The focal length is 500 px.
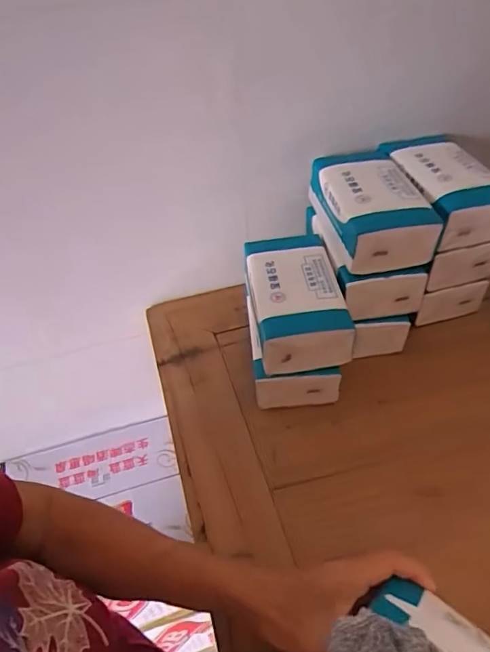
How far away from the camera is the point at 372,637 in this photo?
280 mm

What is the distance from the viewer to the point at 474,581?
425 millimetres

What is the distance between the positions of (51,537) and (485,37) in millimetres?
706

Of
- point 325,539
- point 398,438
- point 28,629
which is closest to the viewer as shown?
point 28,629

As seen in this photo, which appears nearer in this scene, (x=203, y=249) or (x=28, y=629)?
(x=28, y=629)

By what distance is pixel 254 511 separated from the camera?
47.4cm

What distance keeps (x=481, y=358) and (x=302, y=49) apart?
15.38 inches

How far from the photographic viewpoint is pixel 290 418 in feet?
1.78

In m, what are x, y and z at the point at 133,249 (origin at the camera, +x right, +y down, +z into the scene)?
(-0.143, -0.098, 0.645)

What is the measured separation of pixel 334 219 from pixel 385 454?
9.75 inches

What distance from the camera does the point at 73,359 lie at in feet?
2.40

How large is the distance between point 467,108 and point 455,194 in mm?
303

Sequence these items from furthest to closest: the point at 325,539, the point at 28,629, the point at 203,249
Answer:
the point at 203,249 → the point at 325,539 → the point at 28,629

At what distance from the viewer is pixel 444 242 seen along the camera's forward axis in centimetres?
53.5

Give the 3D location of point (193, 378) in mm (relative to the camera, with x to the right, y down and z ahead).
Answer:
(-60, 61, 579)

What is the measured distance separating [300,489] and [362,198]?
299 mm

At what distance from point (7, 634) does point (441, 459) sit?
1.292 feet

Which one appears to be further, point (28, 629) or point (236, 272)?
point (236, 272)

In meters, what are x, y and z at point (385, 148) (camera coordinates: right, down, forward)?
(0.170, -0.215, 0.607)

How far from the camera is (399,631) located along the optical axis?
11.52 inches

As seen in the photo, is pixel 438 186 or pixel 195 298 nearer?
pixel 438 186

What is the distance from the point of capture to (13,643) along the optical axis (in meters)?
0.27

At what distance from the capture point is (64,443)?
82.5cm
